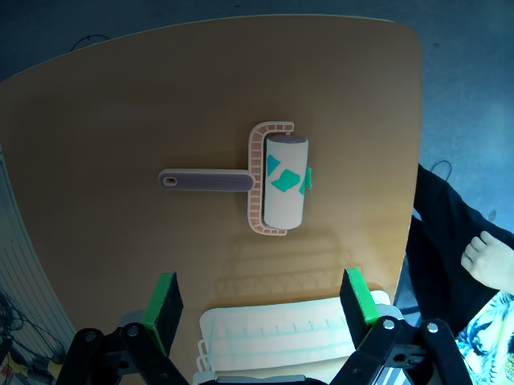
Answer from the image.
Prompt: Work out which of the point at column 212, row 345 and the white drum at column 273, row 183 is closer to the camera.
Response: white drum at column 273, row 183

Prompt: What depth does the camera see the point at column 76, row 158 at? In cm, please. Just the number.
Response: 32.2

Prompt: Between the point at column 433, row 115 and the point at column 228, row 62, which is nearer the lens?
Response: point at column 228, row 62

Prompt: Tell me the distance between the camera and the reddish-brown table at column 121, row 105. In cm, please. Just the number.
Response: 30.5

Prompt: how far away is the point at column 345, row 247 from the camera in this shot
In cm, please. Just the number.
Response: 39.7

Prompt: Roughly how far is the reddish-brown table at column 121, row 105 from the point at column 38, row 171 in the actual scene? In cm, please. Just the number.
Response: 16.1

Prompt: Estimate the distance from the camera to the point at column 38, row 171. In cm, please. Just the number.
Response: 32.3

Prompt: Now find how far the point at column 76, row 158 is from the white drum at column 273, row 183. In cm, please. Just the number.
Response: 25.1

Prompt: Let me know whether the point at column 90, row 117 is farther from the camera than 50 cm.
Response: nope

